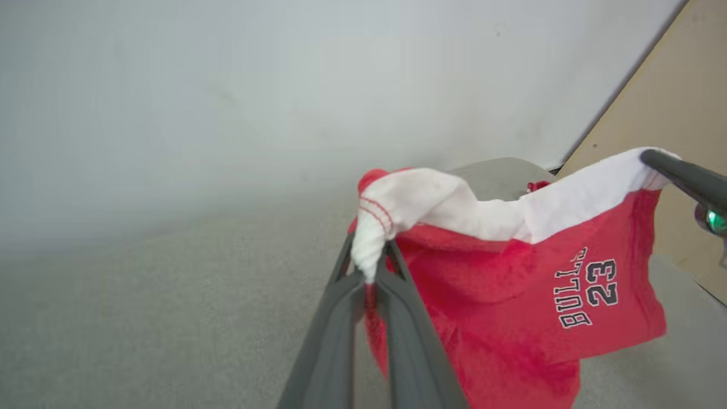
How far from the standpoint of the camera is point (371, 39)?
442 mm

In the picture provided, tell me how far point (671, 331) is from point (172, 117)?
27.68 inches

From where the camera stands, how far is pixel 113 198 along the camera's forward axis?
1.292 feet

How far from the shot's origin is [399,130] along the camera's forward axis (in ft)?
1.963

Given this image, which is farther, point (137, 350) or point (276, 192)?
point (276, 192)

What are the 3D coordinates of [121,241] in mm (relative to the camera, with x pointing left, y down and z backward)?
(396, 44, -440)

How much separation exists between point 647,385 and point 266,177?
582mm

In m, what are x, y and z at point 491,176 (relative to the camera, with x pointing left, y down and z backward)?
(-0.248, -0.075, -0.539)

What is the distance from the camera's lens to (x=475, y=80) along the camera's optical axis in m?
0.618

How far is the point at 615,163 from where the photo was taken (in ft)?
0.685

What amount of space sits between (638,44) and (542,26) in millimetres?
608

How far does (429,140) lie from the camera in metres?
0.667

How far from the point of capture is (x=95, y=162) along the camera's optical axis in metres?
0.354

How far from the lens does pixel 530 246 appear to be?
0.636ft

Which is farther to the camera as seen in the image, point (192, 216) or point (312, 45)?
point (192, 216)

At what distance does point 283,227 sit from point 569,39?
0.855 m

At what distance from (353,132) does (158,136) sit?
0.314 metres

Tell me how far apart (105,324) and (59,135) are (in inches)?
10.07

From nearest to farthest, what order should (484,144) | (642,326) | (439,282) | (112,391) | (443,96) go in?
(439,282) < (112,391) < (642,326) < (443,96) < (484,144)

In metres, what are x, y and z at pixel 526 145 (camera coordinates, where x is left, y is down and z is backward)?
(-0.544, -0.233, -0.921)

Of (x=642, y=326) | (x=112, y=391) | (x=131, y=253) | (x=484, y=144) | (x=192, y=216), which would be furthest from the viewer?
(x=484, y=144)

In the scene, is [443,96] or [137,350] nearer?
[137,350]

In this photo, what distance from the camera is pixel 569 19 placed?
0.640 meters
